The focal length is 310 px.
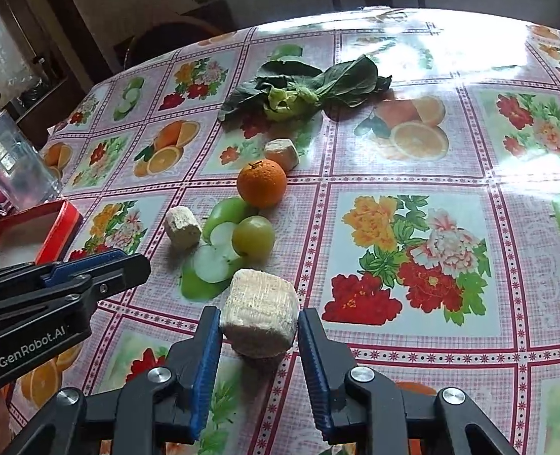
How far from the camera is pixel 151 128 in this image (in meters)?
0.358

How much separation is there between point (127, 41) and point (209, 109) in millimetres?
1683

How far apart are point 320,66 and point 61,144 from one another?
412 mm

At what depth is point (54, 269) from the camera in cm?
14.7

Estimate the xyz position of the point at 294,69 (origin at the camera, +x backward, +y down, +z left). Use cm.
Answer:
(-30.4, -16.9, -1.8)

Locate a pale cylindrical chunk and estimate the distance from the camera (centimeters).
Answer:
(261, 310), 11.4 centimeters

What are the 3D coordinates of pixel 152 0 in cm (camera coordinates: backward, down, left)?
(-125.3, -123.9, 66.2)

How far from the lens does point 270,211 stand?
0.219 meters

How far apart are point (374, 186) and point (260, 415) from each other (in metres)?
0.159

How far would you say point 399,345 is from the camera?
137mm

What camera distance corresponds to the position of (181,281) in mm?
199

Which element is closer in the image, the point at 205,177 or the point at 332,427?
the point at 332,427

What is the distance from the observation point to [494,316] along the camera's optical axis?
12.9cm

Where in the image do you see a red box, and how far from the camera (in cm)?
(47, 216), 29.0 cm

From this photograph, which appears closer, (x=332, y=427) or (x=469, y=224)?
(x=332, y=427)

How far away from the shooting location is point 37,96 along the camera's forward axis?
41.34 inches

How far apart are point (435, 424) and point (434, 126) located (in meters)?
0.226

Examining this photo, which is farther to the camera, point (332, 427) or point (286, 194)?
point (286, 194)

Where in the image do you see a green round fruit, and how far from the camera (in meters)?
(253,236), 0.180 meters

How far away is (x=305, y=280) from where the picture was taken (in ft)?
0.578
